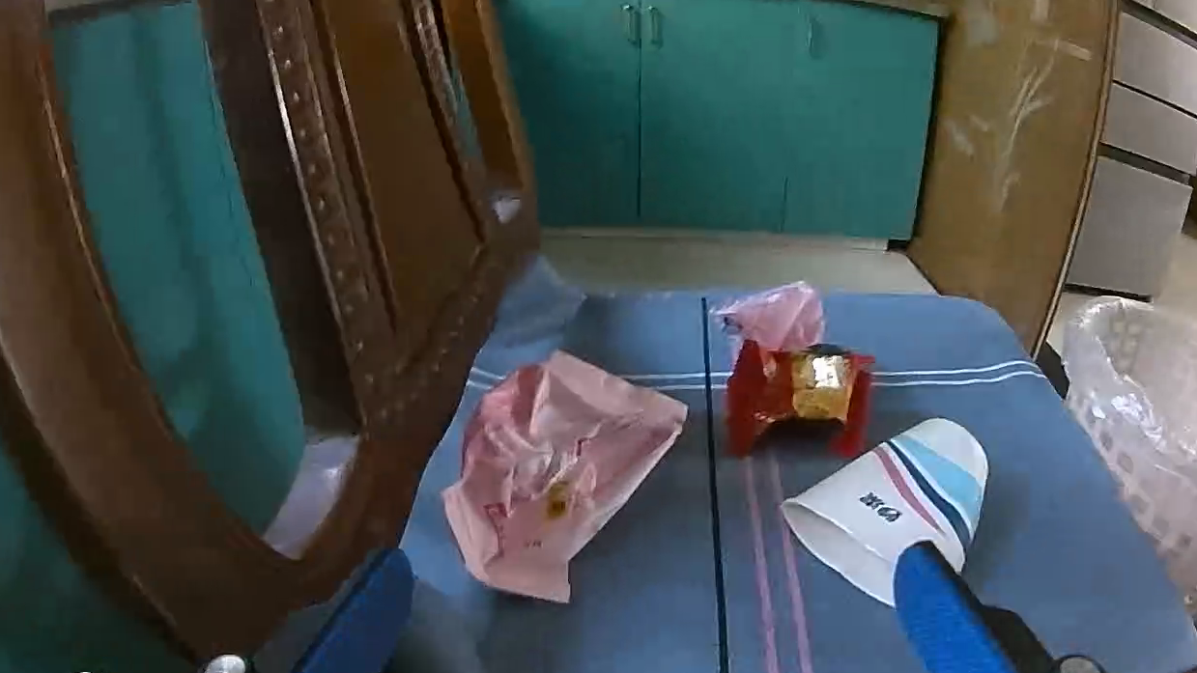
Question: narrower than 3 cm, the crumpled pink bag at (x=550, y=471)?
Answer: no

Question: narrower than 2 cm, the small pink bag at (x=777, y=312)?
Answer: no

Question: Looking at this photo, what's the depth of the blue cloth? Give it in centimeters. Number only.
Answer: 27.6

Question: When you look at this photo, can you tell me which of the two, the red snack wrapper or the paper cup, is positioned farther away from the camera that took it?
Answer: red snack wrapper

